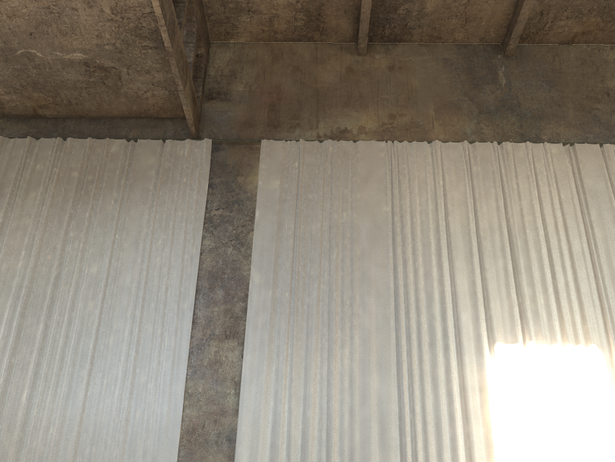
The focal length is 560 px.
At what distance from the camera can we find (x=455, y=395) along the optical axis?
8.67 meters

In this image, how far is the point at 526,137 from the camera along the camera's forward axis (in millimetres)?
11649

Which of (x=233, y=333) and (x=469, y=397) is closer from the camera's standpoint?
(x=469, y=397)

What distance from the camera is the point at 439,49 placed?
511 inches

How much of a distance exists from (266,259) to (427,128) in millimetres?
4446

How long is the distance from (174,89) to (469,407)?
26.3ft

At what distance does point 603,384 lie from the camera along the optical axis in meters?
8.76

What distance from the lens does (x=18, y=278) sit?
32.5 feet

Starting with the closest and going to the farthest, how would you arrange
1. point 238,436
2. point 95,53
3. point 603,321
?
point 238,436
point 603,321
point 95,53

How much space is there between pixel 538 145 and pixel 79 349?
368 inches

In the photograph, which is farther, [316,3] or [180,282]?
[316,3]

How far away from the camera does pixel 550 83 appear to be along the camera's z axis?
12412 millimetres

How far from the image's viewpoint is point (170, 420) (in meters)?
8.57

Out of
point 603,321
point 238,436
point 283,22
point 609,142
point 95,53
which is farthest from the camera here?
point 283,22

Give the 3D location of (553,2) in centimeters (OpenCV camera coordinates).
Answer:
(502, -461, 1216)

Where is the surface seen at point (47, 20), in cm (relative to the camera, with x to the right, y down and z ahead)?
(-441, -352, 1012)

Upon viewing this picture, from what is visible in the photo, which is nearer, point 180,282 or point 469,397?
point 469,397

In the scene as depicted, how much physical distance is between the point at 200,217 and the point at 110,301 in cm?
223

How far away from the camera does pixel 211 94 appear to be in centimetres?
1236

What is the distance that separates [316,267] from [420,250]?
191 cm

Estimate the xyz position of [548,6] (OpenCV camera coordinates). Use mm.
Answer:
(4958, -4557, 12239)

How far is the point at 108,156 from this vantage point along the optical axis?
11351mm

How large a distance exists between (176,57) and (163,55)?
27.8 inches
